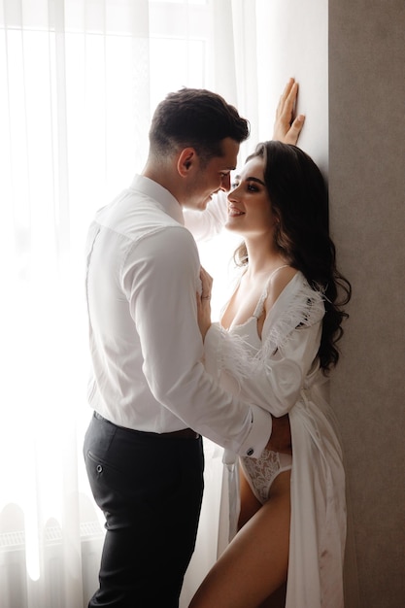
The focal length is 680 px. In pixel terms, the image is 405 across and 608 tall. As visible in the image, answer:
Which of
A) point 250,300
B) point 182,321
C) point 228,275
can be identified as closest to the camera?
point 182,321

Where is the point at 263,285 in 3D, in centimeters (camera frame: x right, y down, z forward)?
(18, -6, 199)

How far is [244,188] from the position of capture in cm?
202

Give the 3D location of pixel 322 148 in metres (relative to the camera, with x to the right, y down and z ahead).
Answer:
(0.36, -0.46, 2.03)

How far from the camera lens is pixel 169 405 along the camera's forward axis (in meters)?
1.56

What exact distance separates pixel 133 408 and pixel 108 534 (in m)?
0.33

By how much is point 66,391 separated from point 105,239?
0.74 metres

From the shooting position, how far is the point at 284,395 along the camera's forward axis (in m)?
1.81

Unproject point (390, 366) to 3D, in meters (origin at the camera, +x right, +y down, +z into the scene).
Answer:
(0.59, 0.20, 2.12)

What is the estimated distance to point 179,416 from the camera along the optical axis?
1588 millimetres

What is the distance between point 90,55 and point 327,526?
5.24 ft

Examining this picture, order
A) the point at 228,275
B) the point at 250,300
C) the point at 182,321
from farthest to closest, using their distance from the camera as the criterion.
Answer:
the point at 228,275, the point at 250,300, the point at 182,321

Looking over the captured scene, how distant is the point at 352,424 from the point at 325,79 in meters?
1.04

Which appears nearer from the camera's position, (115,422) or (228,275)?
(115,422)

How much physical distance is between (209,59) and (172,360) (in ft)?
4.10

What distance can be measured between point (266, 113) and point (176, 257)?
3.83 ft

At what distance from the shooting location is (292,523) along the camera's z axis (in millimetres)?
1805

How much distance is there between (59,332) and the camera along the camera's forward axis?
2.20 metres

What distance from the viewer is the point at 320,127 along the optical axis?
2.04m

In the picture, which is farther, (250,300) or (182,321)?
(250,300)

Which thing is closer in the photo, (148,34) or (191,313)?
(191,313)

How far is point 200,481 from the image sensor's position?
1.75 metres

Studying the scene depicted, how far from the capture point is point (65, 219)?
2158 mm
